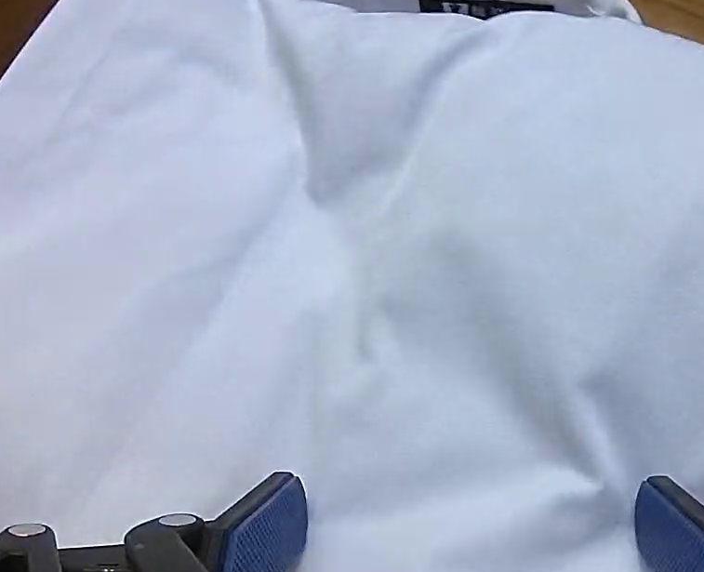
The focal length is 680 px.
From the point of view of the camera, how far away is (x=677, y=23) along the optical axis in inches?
10.93

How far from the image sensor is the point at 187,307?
17.9cm

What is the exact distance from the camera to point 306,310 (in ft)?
0.574

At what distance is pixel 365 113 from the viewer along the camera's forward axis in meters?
0.191

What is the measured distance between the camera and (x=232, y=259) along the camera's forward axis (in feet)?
0.605

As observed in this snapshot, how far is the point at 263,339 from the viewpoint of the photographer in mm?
174

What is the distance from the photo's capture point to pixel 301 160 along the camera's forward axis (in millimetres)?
197

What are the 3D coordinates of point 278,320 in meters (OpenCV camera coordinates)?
(-0.019, 0.009, 0.175)

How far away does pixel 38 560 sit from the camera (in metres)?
0.080

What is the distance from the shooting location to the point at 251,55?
0.211 meters

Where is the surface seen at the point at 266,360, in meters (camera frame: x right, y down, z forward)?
(-0.022, 0.018, 0.171)
